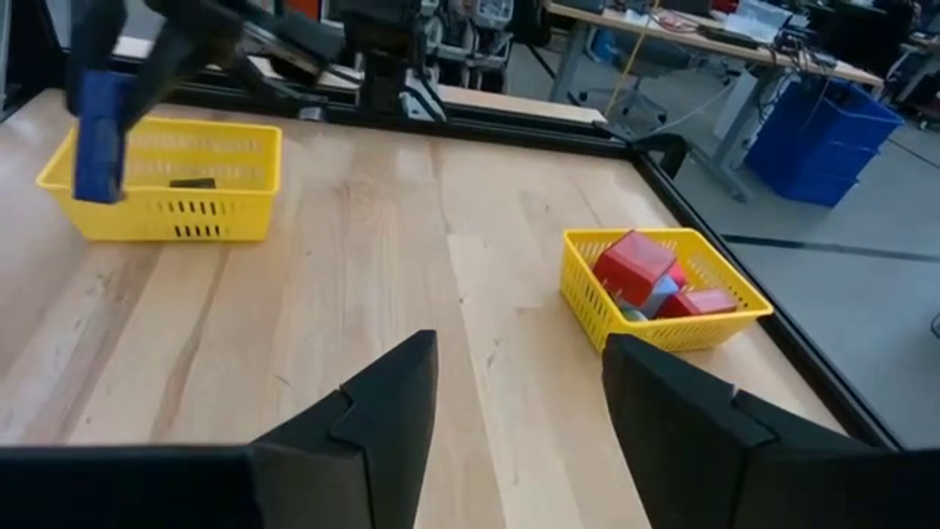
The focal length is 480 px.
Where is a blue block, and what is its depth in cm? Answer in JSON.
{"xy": [96, 182], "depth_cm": 22.7}
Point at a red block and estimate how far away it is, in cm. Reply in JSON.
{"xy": [632, 265], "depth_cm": 36.0}
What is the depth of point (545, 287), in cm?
43.4
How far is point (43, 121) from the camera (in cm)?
46.3
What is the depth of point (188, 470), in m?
0.03
